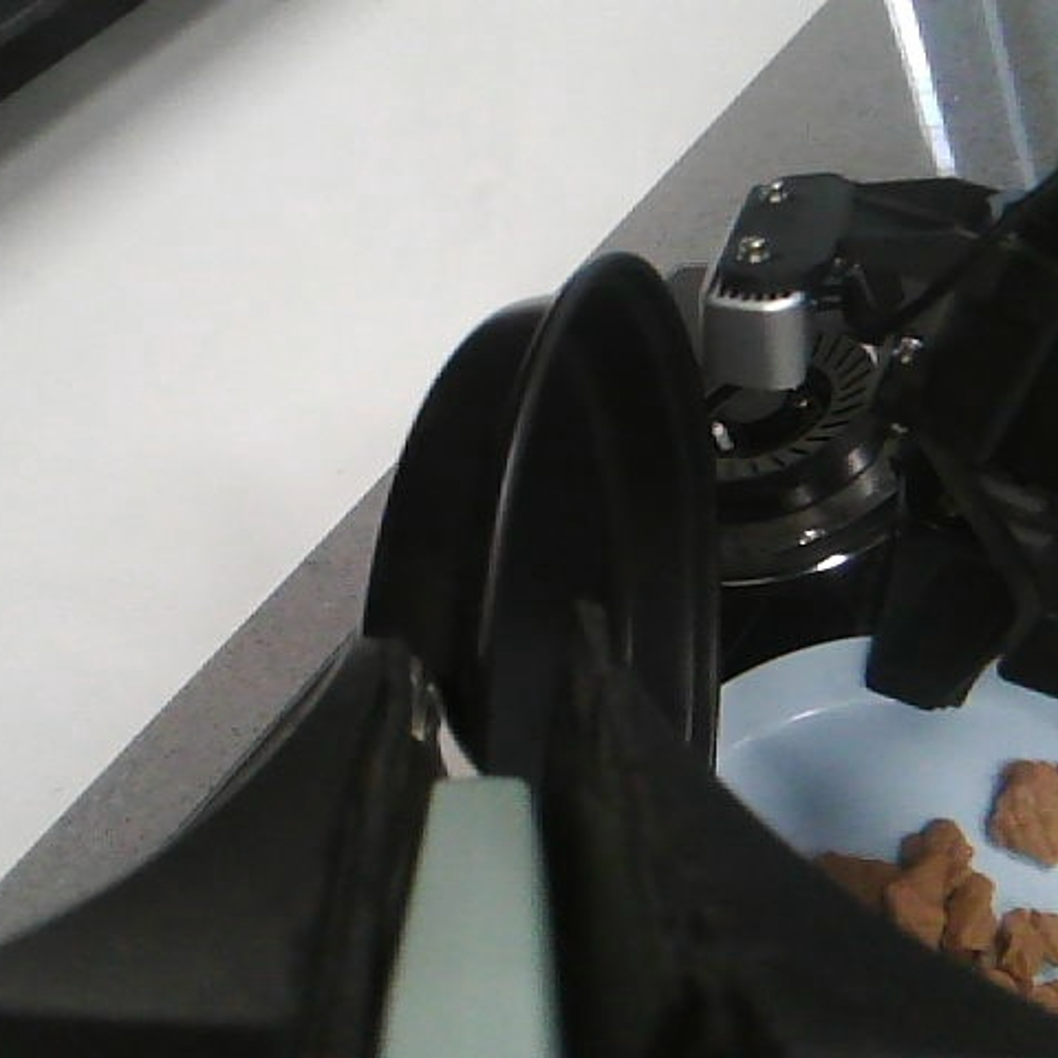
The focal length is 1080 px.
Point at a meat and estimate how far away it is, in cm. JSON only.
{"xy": [1041, 805], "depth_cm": 32.0}
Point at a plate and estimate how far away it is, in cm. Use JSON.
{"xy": [840, 765], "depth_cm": 33.2}
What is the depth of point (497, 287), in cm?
75.3
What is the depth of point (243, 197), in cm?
61.3
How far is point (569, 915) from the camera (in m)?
0.09
